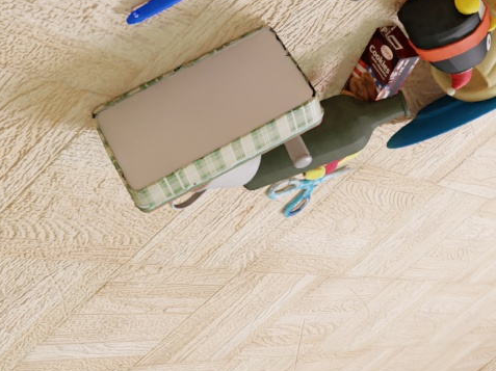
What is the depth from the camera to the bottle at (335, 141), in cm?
109.2
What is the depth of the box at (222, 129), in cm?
94.0
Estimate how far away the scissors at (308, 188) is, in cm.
131.6
